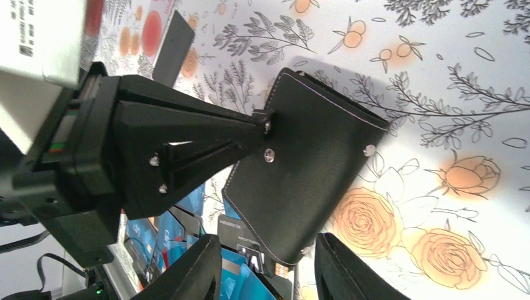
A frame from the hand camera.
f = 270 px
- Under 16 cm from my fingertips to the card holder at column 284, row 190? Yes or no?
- yes
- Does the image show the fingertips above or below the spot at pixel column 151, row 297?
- above
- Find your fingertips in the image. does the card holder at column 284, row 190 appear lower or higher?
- higher
